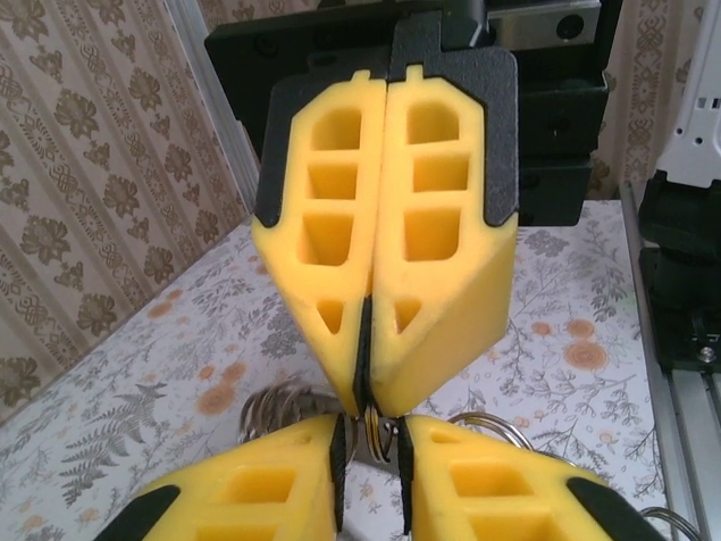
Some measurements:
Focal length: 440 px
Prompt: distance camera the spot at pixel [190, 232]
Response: 86.8 cm from the camera.

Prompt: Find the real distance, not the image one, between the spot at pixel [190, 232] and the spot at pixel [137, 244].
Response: About 12.0 cm apart.

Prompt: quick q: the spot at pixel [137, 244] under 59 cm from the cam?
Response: No.

